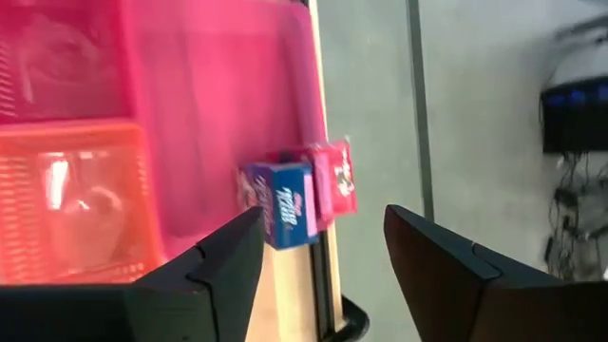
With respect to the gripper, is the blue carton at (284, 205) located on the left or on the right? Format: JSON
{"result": "left"}
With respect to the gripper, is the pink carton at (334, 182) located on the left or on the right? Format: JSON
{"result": "right"}
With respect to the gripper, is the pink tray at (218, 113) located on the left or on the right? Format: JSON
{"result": "left"}
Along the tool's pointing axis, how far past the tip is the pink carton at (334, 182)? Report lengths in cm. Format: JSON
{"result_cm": 16.8}
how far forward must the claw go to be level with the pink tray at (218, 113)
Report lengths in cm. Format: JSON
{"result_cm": 26.9}
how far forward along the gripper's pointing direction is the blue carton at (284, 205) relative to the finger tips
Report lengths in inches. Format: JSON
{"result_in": 5.5}
